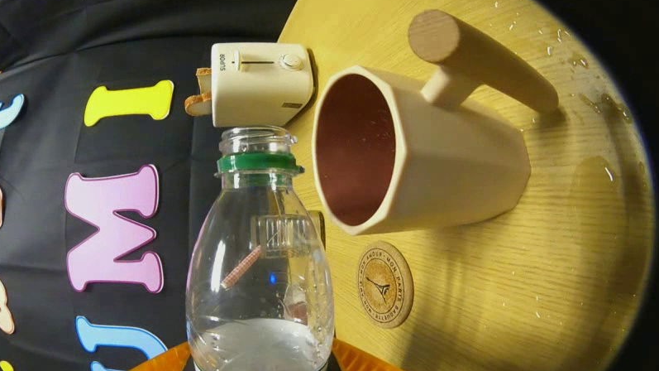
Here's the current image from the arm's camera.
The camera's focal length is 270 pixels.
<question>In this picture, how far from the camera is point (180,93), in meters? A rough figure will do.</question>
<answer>Roughly 0.64 meters.</answer>
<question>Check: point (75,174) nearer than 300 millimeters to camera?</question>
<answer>Nope.</answer>
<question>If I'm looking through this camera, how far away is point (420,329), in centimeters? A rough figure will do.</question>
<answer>Roughly 19 centimeters.</answer>
